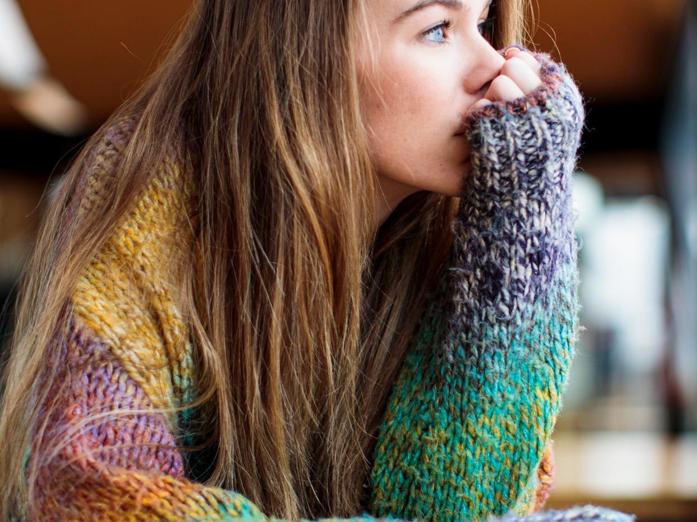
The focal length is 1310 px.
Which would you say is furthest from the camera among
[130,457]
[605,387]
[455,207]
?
[605,387]

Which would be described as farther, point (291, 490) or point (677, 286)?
point (677, 286)

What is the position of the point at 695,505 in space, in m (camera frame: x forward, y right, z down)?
(3.21, 0.84, 0.59)

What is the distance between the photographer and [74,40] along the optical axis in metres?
7.64

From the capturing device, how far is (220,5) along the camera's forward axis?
4.37 feet

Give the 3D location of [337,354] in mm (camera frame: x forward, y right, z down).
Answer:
(1277, -11, 91)

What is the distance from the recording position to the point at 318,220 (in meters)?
1.24

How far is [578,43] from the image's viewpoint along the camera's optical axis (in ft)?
26.3

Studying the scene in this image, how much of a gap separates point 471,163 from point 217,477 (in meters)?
0.37

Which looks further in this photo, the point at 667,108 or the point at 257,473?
the point at 667,108

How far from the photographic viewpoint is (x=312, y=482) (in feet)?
4.12

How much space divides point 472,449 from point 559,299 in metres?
0.16

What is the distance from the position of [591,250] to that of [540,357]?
403 inches

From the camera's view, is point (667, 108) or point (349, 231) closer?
point (349, 231)

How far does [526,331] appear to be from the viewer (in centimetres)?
122

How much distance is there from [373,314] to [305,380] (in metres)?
0.16

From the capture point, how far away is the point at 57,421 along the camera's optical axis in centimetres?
104

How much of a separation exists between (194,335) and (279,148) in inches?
7.9

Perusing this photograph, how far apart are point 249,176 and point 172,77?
0.16 metres

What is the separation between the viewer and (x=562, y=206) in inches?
48.8

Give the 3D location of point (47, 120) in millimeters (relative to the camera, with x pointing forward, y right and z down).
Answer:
(9105, -2107, -983)

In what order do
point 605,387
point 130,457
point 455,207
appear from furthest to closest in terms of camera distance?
point 605,387, point 455,207, point 130,457

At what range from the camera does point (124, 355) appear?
1.06 meters
